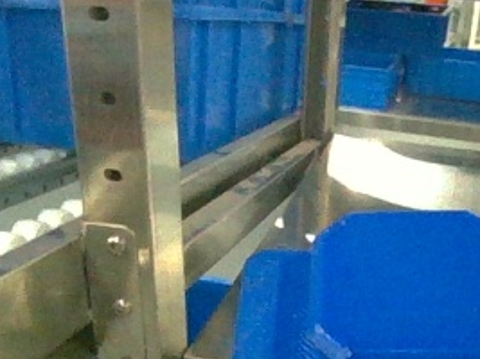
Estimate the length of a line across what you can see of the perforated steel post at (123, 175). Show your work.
Physical size ≈ 6.3 cm
Endpoints: (80, 178), (179, 173)
Size in pixels = sqrt((179 - 80)^2 + (178 - 173)^2) = 99 px
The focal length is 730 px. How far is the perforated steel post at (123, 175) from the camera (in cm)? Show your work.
Depth = focal length * physical size / size in pixels = 730 * 6.3 / 99 = 46.5 cm
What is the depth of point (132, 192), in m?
0.465
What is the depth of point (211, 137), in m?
0.858
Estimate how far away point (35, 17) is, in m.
0.801
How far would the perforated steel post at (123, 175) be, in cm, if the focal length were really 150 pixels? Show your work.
Depth = focal length * physical size / size in pixels = 150 * 6.3 / 99 = 9.5 cm
